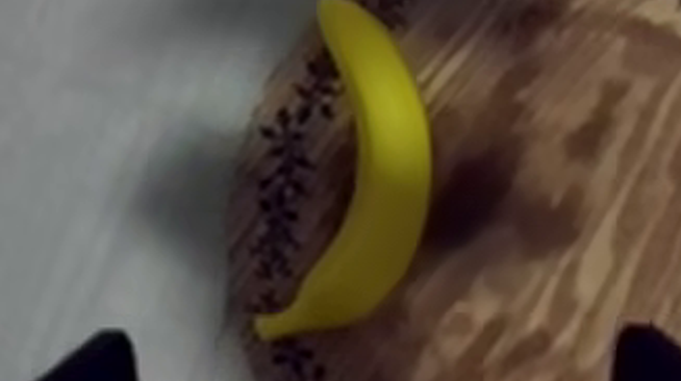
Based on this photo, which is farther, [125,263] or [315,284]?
[125,263]

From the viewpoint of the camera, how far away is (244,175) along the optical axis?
1.206 ft

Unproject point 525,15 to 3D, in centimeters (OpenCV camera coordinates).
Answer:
(8.4, -8.0, 35.5)

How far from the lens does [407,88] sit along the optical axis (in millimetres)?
332

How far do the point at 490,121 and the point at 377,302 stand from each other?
0.10m

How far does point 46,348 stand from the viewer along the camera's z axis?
0.39 meters

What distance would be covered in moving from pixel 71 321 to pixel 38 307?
0.02m

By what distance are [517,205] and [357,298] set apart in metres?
0.08

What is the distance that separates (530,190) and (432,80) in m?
0.07

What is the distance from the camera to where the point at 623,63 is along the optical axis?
0.35 metres

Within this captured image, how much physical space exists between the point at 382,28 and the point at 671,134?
14.1 cm

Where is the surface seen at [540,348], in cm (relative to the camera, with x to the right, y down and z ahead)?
(9.0, 7.2, 35.6)

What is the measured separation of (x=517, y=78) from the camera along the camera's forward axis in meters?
0.36

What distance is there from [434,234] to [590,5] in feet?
0.42

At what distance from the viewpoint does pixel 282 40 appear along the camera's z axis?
1.235 ft

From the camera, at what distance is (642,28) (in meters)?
0.35

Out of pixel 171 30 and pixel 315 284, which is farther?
pixel 171 30

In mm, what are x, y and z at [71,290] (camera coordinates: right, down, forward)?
(-135, 50, 390)

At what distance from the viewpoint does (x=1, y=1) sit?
0.40 metres

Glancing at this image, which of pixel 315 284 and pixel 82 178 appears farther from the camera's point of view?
pixel 82 178

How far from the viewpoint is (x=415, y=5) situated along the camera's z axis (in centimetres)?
36.0
